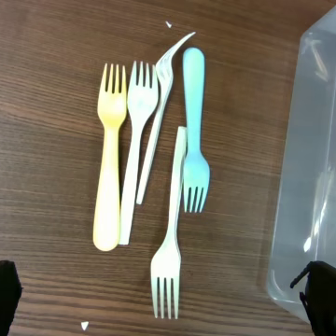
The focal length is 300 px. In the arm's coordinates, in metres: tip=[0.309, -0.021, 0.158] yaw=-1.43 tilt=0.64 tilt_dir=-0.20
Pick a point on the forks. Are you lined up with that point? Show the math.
Forks: pixel (146, 159)
Where the gripper would land, going straight down: (114, 234)
Offset right in the picture: about 0.027 m
Offset up in the picture: about 0.066 m
Picture right, in the arm's axes = (cos(yaw), sin(yaw)) = (cos(-1.43), sin(-1.43)) = (0.140, -0.990)
Picture up, in the arm's axes = (-sin(yaw), cos(yaw)) = (0.990, 0.140)
Move = offset right * picture right + offset up * picture up = 0.027 * (0.140, -0.990) + 0.066 * (0.990, 0.140) = (0.069, -0.017) m
Goal = tip + move = (0.309, -0.021) + (0.069, -0.017) = (0.378, -0.038) m
Distance to move = sqrt(0.069^2 + (-0.017)^2) = 0.071 m
Lined up (within 0.02 m)? 0.071 >= 0.02, so no
